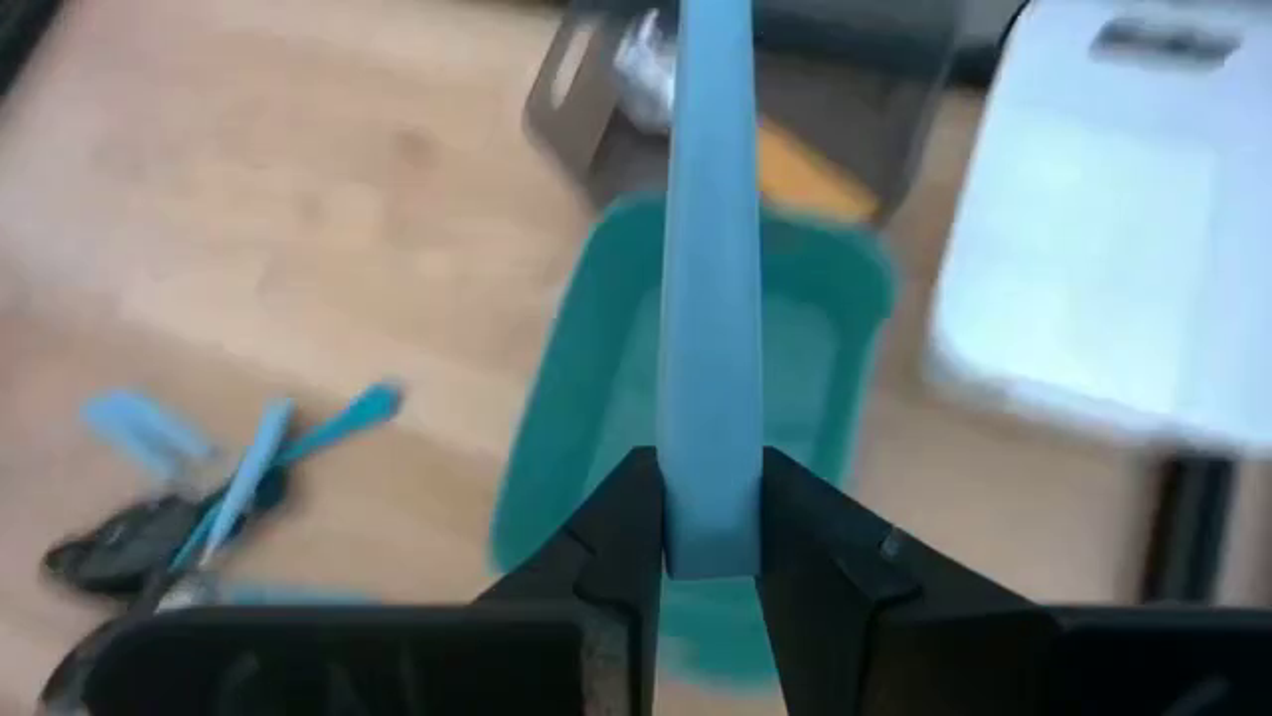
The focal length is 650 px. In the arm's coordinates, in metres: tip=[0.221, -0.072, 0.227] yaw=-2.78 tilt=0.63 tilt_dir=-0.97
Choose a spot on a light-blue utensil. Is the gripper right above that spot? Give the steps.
Light-blue utensil: at (708, 237)
Spot straight below the gripper: (701, 472)
Offset right in the image: about 0.003 m
Offset up in the image: about 0.034 m
Image right, in the arm's axes = (cos(yaw), sin(yaw)) = (cos(-2.78), sin(-2.78)) = (-0.935, -0.354)
Image up, in the arm's axes = (-sin(yaw), cos(yaw)) = (0.354, -0.935)
Move = offset right * image right + offset up * image up = 0.003 * (-0.935, -0.354) + 0.034 * (0.354, -0.935) = (0.009, -0.033) m
Goal = tip + move = (0.221, -0.072) + (0.009, -0.033) = (0.230, -0.105) m
Length of the move = sqrt(0.009^2 + (-0.033)^2) = 0.034 m
Lined up (within 0.02 m)? 0.034 >= 0.02, so no
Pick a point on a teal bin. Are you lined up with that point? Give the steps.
Teal bin: at (595, 398)
Spot straight below the gripper: (701, 472)
Offset right in the image: about -0.075 m
Offset up in the image: about 0.061 m
Image right, in the arm's axes = (cos(yaw), sin(yaw)) = (cos(-2.78), sin(-2.78)) = (-0.935, -0.354)
Image up, in the arm's axes = (-sin(yaw), cos(yaw)) = (0.354, -0.935)
Move = offset right * image right + offset up * image up = -0.075 * (-0.935, -0.354) + 0.061 * (0.354, -0.935) = (0.092, -0.030) m
Goal = tip + move = (0.221, -0.072) + (0.092, -0.030) = (0.313, -0.102) m
Length of the move = sqrt(0.092^2 + (-0.030)^2) = 0.097 m
Lined up (within 0.02 m)? 0.097 >= 0.02, so no
